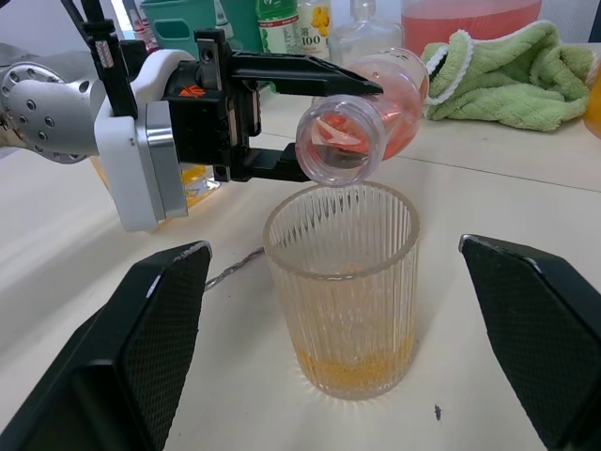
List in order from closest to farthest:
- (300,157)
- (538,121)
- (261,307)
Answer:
(300,157) < (261,307) < (538,121)

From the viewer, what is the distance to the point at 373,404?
7.46 inches

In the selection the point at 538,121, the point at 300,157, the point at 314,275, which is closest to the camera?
the point at 314,275

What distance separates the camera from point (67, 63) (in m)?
0.191

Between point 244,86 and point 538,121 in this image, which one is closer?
point 244,86

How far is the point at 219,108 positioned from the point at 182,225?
0.190m

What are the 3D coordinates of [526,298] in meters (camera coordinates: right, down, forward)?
(0.045, 0.016, 0.073)

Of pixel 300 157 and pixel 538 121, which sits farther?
pixel 538 121

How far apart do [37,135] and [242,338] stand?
0.164 meters

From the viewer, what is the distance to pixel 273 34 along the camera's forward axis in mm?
526

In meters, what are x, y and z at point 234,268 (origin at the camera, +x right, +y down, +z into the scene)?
(-0.051, 0.038, 0.284)

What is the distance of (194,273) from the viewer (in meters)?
0.090

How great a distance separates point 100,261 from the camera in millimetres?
317

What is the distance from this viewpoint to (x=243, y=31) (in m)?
0.538

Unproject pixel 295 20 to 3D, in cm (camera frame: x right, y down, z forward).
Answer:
(-0.8, -28.8, 53.4)

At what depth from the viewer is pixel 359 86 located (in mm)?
180

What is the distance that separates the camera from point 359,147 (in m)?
0.173

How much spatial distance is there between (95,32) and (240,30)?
0.465 metres

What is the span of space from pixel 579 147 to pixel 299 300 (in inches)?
13.07

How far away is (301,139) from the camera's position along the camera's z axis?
0.567 ft

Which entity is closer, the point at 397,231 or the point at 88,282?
the point at 397,231

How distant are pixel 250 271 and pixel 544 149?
29.3cm

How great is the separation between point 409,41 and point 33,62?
1.288 ft
